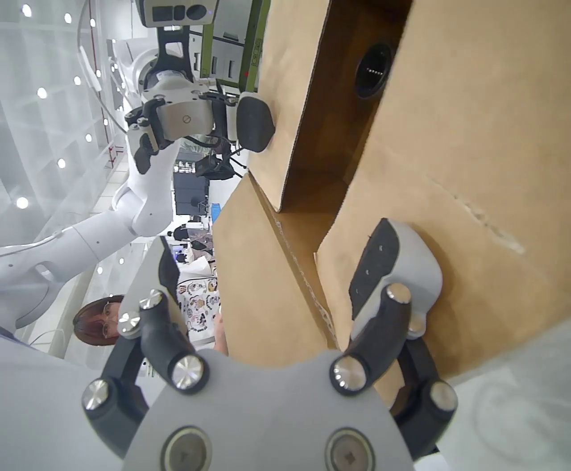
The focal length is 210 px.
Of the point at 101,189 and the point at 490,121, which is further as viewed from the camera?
the point at 101,189

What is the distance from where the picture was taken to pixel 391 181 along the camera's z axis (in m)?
0.109

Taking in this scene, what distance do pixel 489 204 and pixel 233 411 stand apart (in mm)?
103

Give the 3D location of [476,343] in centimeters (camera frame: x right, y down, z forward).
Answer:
(7.3, 4.2, 7.1)

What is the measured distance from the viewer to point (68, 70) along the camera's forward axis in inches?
162.34

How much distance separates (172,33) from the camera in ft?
0.666

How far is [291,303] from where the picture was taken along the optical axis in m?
0.179

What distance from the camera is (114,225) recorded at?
0.444 m

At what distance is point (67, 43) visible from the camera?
12.916ft

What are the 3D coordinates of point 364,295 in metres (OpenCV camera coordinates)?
(0.036, 0.027, 0.087)

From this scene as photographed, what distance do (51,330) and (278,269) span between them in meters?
5.434

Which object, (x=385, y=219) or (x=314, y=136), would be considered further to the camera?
(x=314, y=136)

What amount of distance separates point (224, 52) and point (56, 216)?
5.210 metres

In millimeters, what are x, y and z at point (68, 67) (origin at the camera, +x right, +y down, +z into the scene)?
(-4459, -3486, 4102)

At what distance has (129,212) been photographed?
0.448 m

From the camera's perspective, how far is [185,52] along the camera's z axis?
0.745ft

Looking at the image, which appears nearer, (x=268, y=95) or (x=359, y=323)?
(x=359, y=323)

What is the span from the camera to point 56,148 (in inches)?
162.71

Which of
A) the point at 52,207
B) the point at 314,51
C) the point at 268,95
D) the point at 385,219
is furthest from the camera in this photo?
the point at 52,207

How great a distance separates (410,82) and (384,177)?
0.149 ft

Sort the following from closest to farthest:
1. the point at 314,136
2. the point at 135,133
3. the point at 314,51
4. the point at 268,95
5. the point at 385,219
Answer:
the point at 385,219 < the point at 314,51 < the point at 135,133 < the point at 268,95 < the point at 314,136

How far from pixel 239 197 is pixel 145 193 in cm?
24.2

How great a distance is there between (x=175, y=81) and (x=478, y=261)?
29.3 cm
